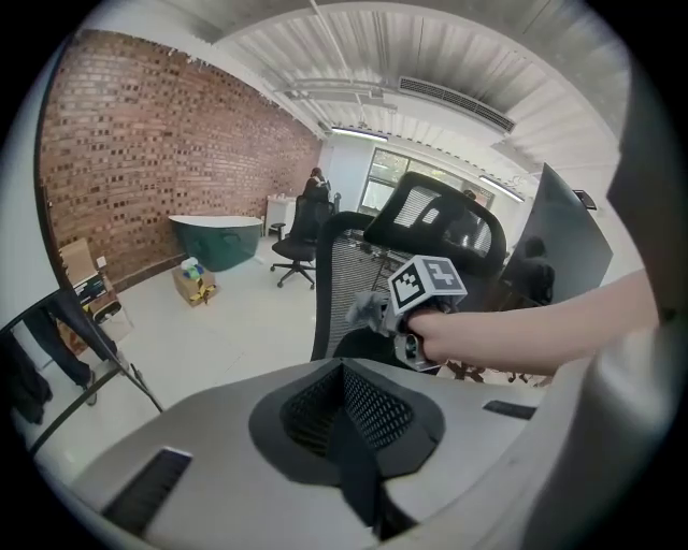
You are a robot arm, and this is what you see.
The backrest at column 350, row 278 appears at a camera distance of 0.36 meters.
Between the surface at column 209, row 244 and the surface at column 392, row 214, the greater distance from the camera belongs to the surface at column 209, row 244.
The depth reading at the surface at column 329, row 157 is 3.64 meters.
